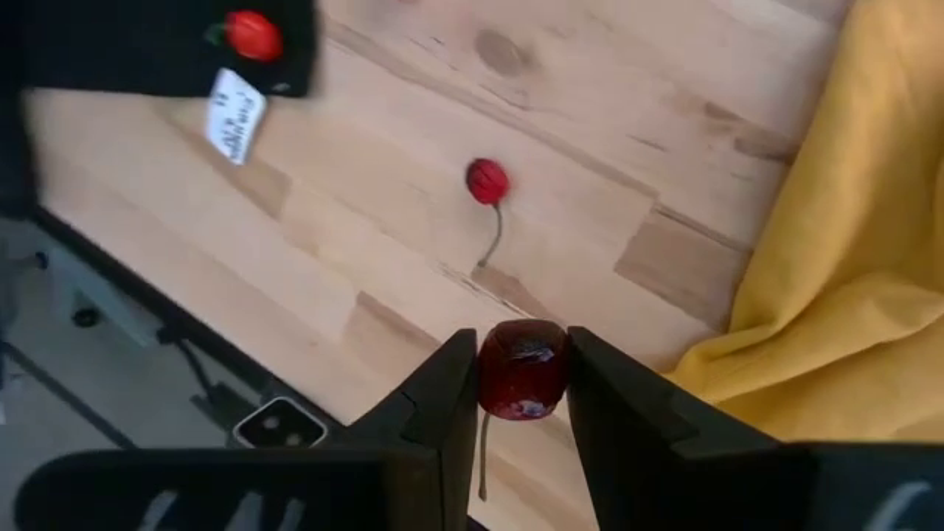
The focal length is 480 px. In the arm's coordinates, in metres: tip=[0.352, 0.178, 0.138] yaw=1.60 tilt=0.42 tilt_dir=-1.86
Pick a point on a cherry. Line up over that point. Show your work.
Cherry: at (519, 368)
Going straight down, the gripper lands at: (524, 349)
Error right in the image ~ 0.004 m
Error up in the image ~ 0.002 m
Image right, in the arm's axes = (cos(yaw), sin(yaw)) = (cos(1.60), sin(1.60)) = (-0.029, 1.000)
Image up, in the arm's axes = (-sin(yaw), cos(yaw)) = (-1.000, -0.029)
Move = error right * image right + error up * image up = 0.004 * (-0.029, 1.000) + 0.002 * (-1.000, -0.029) = (-0.002, 0.004) m
New position = tip + move = (0.352, 0.178) + (-0.002, 0.004) = (0.350, 0.182) m
Length of the move = sqrt((-0.002)**2 + 0.004**2) = 0.004 m
Lined up already (within 0.02 m)? 0.004 < 0.02, so yes
